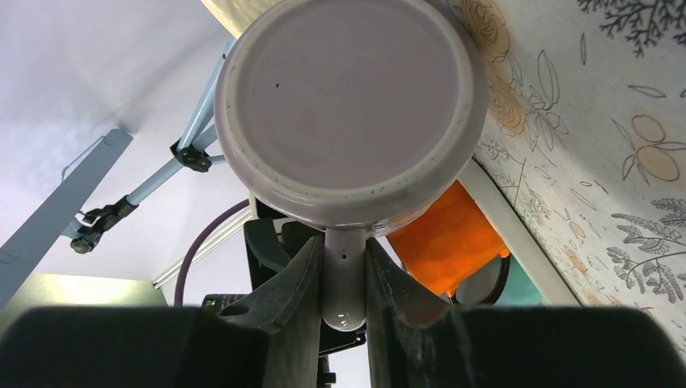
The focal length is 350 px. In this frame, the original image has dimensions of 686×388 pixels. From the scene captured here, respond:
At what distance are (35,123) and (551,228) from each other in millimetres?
725

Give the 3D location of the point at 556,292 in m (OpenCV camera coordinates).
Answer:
(0.154, 0.069, 0.253)

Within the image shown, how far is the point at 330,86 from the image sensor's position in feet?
0.419

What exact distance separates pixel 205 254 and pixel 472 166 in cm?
106.7

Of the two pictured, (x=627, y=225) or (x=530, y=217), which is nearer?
(x=627, y=225)

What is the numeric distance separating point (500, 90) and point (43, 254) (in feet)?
1.701

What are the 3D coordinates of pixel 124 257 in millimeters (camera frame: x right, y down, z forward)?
(-639, 171, 998)

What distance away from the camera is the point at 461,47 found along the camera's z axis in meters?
0.123

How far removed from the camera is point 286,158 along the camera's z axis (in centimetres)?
12.5

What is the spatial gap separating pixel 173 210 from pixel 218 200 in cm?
11.8

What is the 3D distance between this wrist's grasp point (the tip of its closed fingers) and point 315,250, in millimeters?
30

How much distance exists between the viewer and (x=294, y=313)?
6.8 cm

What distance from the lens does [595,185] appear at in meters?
0.119

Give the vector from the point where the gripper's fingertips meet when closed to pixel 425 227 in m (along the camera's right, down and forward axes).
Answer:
(0.060, 0.004, 0.116)

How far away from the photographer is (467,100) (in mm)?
119

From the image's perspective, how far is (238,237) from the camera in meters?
1.120

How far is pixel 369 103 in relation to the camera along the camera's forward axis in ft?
0.409

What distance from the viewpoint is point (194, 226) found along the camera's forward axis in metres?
1.038

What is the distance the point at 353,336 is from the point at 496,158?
145 millimetres

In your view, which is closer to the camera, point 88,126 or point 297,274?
point 297,274

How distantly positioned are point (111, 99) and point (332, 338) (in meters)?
0.580

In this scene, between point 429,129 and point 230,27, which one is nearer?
point 429,129

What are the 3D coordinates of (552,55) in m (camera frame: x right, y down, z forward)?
(0.056, -0.038, 0.093)

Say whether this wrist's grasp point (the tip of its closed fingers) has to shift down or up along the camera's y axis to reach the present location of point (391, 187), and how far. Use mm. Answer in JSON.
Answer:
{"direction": "up", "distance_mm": 22}

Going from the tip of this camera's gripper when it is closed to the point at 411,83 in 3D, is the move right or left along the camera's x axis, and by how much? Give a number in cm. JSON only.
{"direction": "right", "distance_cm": 2.4}

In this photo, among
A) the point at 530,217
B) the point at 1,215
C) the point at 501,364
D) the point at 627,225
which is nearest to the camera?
the point at 501,364

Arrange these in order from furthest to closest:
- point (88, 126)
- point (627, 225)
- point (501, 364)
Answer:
point (88, 126) → point (627, 225) → point (501, 364)
